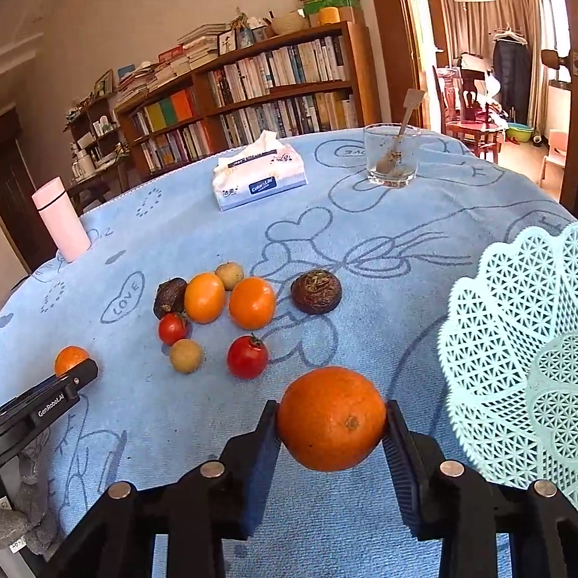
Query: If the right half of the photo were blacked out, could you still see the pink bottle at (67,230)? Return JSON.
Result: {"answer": "yes"}
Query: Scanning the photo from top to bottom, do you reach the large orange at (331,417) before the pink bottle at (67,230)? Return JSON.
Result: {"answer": "no"}
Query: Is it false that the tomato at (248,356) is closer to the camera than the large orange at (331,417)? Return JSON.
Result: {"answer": "yes"}
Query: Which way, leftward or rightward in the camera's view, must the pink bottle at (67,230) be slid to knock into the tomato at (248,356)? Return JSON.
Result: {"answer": "rightward"}
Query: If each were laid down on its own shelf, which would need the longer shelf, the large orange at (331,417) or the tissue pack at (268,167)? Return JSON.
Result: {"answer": "the tissue pack"}
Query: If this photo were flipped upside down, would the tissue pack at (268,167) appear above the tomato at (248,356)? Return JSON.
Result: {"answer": "no"}
